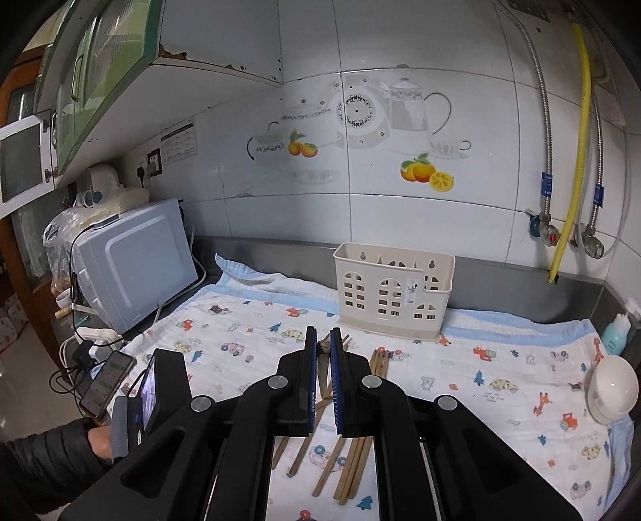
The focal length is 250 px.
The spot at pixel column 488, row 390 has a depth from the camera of twenty-eight centimetres.
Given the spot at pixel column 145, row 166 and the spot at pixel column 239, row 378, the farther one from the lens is the spot at pixel column 145, row 166.
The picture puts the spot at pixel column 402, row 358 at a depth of thirty-seven centimetres.
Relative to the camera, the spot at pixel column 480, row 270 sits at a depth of forty-one centimetres.
